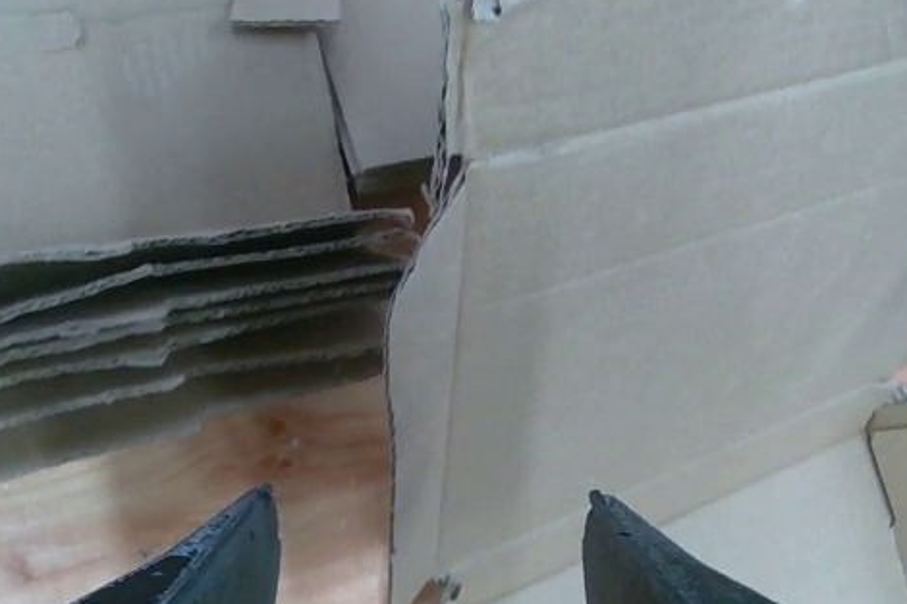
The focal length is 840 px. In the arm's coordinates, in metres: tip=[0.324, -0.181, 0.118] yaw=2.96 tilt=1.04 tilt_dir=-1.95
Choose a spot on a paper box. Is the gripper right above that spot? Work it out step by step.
Paper box: at (784, 139)
Where the gripper would land: (313, 508)
Error right in the image ~ 0.074 m
Error up in the image ~ 0.078 m
Image right, in the arm's axes = (cos(yaw), sin(yaw)) = (cos(2.96), sin(2.96)) = (-0.984, 0.181)
Image up, in the arm's axes = (-sin(yaw), cos(yaw)) = (-0.181, -0.984)
Move = error right * image right + error up * image up = 0.074 * (-0.984, 0.181) + 0.078 * (-0.181, -0.984) = (-0.087, -0.063) m
Target = tip + move = (0.324, -0.181) + (-0.087, -0.063) = (0.237, -0.244) m
Length of the move = sqrt((-0.087)**2 + (-0.063)**2) = 0.107 m
Lined up (within 0.02 m)? 0.107 >= 0.02, so no
